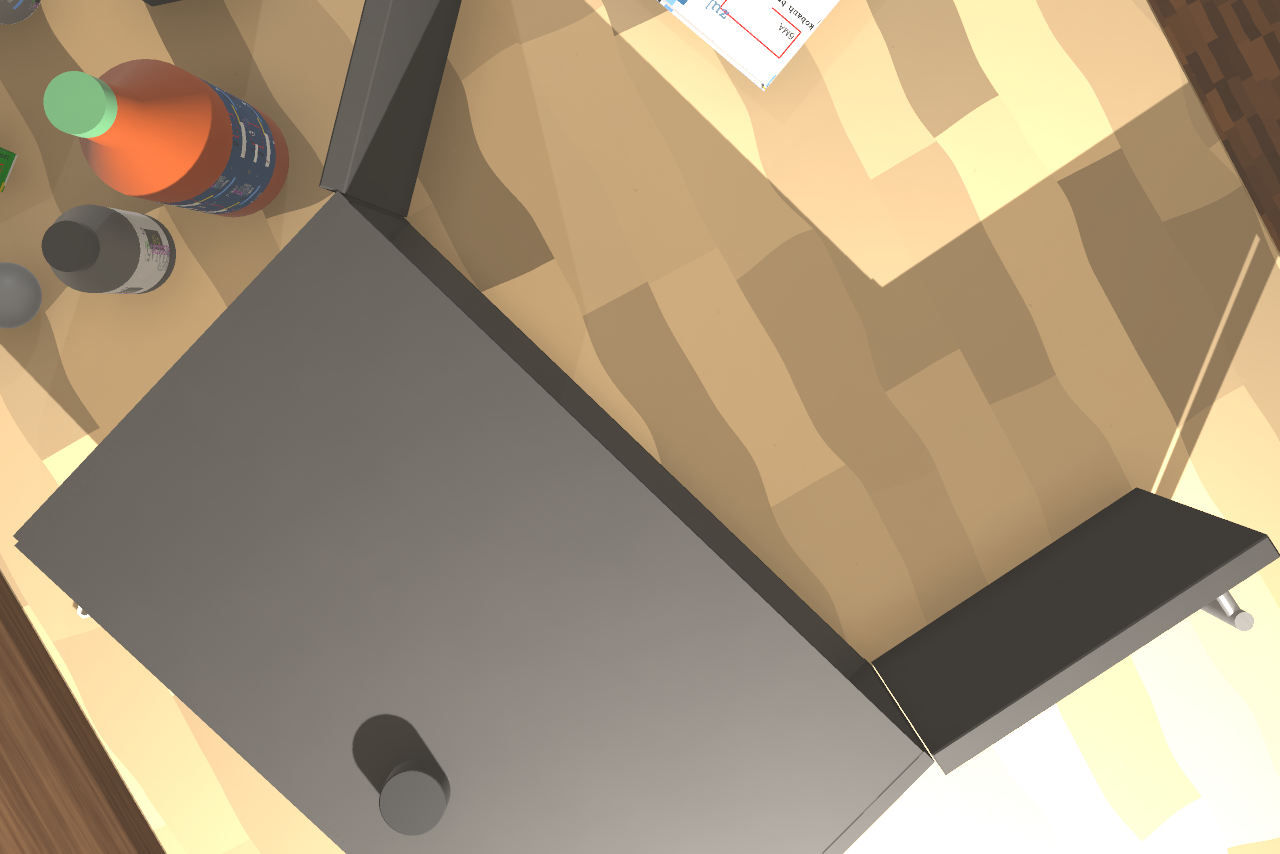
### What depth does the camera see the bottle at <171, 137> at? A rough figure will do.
34in.

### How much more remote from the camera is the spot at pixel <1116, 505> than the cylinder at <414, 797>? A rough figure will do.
9in.

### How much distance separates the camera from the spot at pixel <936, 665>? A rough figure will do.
40in.

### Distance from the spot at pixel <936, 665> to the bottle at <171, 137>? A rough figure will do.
21in.

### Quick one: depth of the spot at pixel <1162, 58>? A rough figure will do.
42in.

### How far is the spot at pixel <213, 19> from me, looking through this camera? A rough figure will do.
42in.

